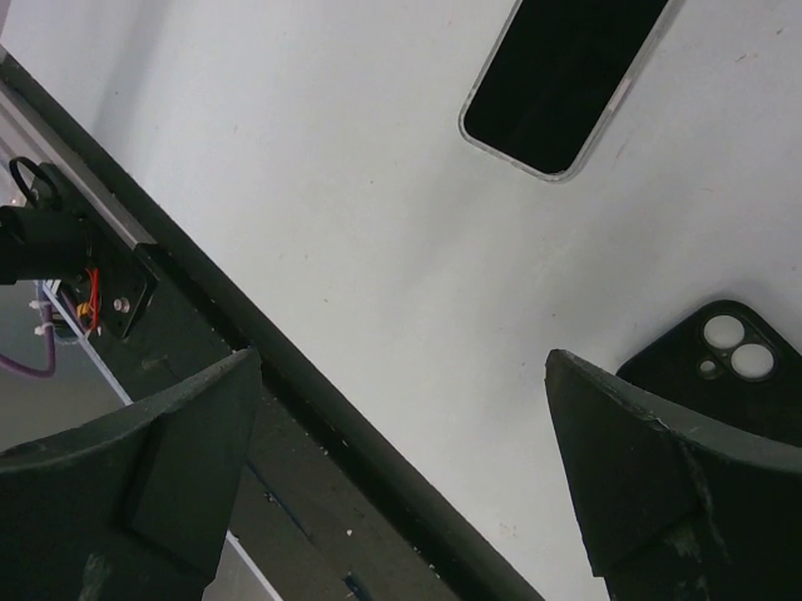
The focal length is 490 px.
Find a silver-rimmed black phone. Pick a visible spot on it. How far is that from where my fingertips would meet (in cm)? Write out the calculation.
Where the fingertips would meet: at (402, 359), depth ≈ 14.9 cm
Silver-rimmed black phone: at (564, 82), depth ≈ 25.4 cm
Ahead = object depth − fingertip depth = 25.4 − 14.9 = 10.5 cm
Right of the fingertips ≈ 8.4 cm
Down from the fingertips ≈ -13.3 cm
Distance = √(ahead² + right² + down²) = √(10.5² + 8.4² + (-13.3)²) = 18.9 cm
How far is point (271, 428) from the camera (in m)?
0.37
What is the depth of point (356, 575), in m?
0.34
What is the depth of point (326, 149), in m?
0.34
